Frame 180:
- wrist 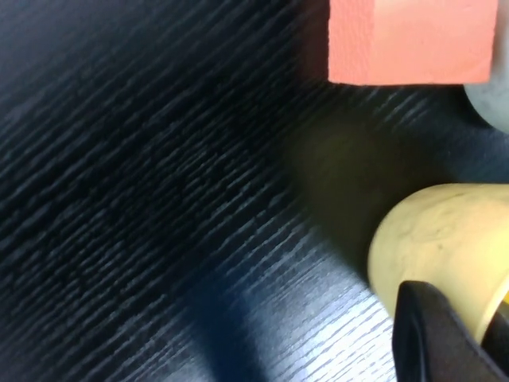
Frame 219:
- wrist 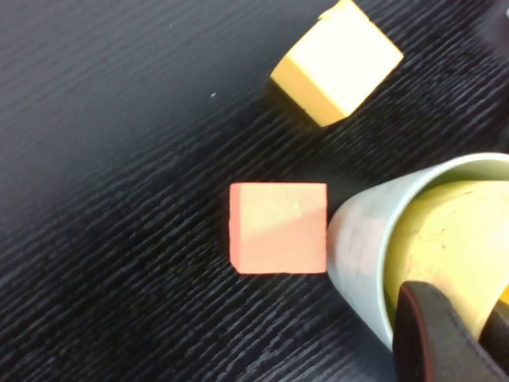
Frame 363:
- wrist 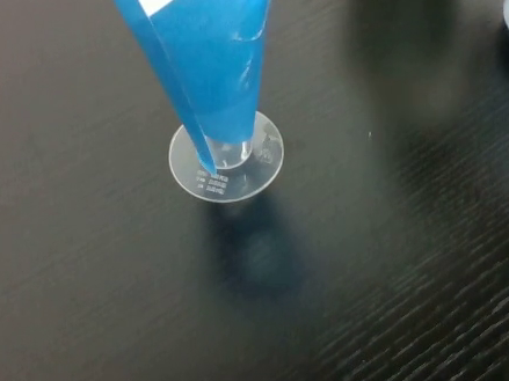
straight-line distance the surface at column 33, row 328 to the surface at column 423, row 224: 17.1 cm.
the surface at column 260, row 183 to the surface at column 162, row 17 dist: 12.0 cm.
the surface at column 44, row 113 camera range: 35.8 cm.
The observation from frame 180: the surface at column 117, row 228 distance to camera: 16.6 cm.
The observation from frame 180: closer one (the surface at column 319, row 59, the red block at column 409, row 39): The red block at column 409, row 39.
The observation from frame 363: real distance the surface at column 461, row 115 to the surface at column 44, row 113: 20.5 cm.
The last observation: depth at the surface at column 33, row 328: 29.6 cm.
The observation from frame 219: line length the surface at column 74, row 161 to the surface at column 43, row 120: 2.7 cm.
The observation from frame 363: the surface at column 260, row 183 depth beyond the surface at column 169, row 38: 9.4 cm.
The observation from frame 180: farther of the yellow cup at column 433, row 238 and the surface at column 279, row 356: The surface at column 279, row 356.
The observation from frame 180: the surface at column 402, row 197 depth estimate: 18.1 cm.
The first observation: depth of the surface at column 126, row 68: 15.8 cm.
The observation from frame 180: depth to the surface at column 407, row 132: 17.8 cm.
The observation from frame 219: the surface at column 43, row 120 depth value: 23.5 cm.
